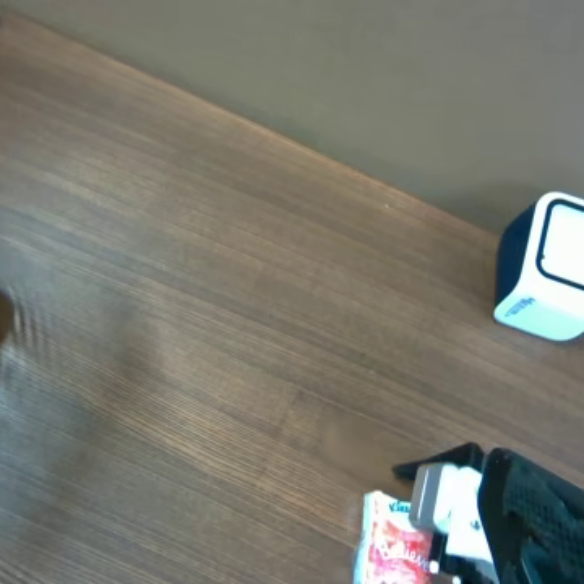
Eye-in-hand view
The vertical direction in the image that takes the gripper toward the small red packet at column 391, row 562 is down.
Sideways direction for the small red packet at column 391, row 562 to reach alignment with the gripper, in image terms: left.
